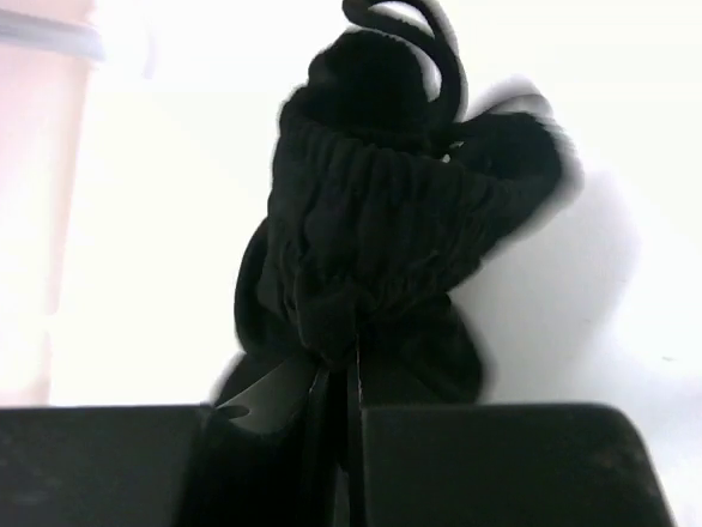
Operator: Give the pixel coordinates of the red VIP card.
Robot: red VIP card not visible
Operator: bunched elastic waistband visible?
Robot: yes
